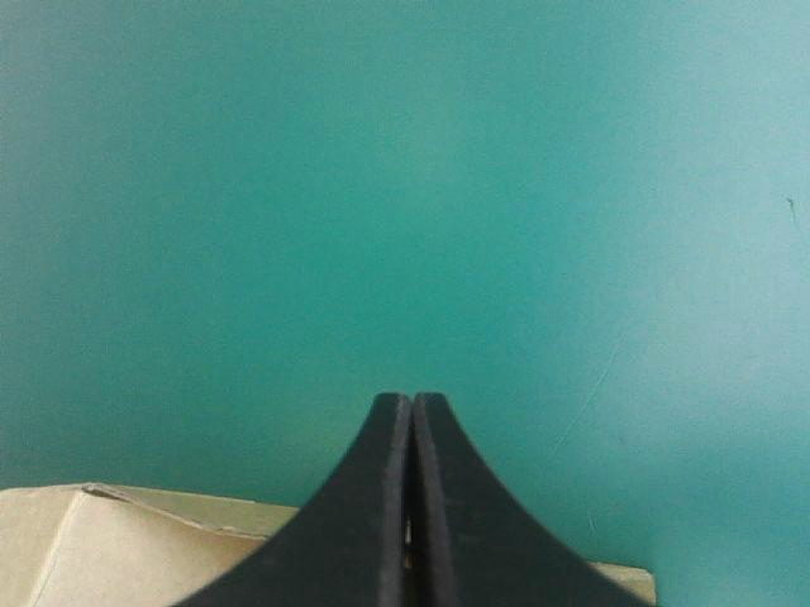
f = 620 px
- In image terms, is the teal-green cover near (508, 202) left of the end effector? (Y/N)
= N
- Please estimate how far the teal-green cover lies ahead of the gripper tips along its pointing axis. Use millimeters. Roughly is fine. Leave out the unit.
= 210
